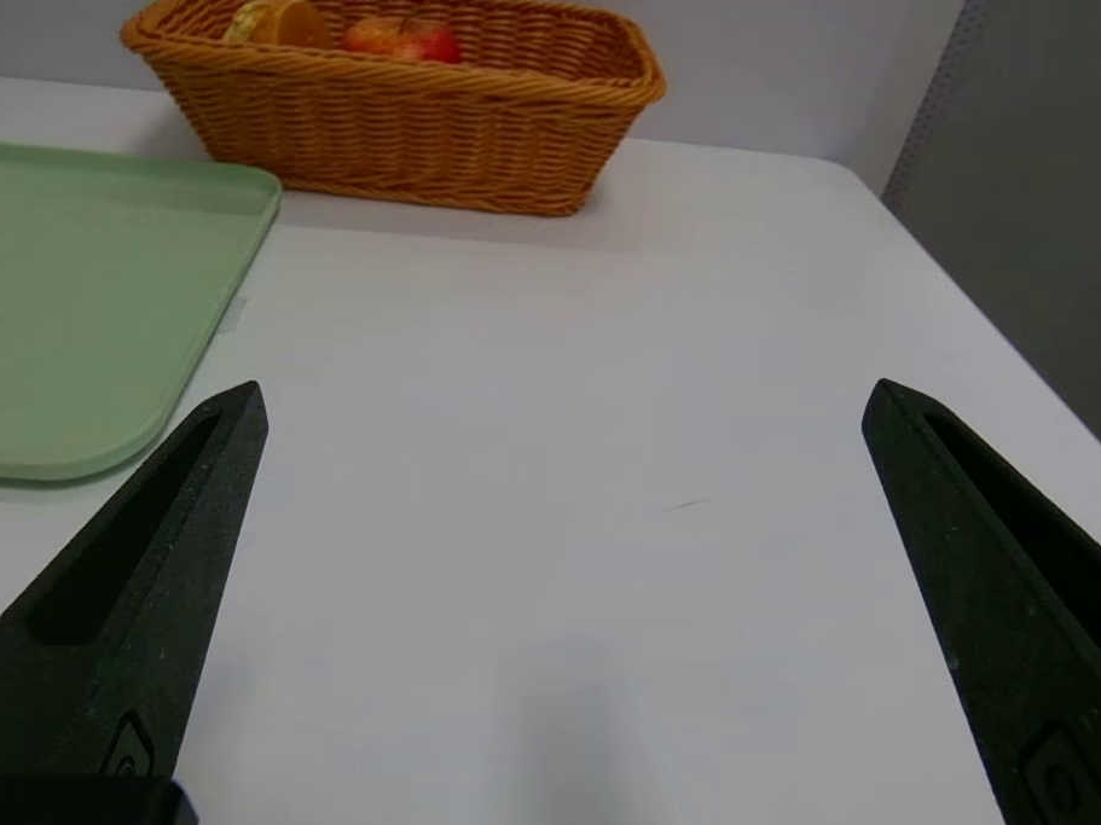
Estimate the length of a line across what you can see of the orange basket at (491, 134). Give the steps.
Actual span ≈ 25.2 cm
Edges: (180, 107), (644, 107)
Span in pixels = 644 − 180 = 464 px
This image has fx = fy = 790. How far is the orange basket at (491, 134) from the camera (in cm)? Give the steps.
Depth = focal length × actual span / span in pixels = 790 × 25.2 / 464 = 42.9 cm
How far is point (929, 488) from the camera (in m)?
0.101
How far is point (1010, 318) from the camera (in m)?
0.707
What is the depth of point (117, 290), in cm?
36.2
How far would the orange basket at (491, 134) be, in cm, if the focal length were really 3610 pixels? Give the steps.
Depth = focal length × actual span / span in pixels = 3610 × 25.2 / 464 = 196.1 cm
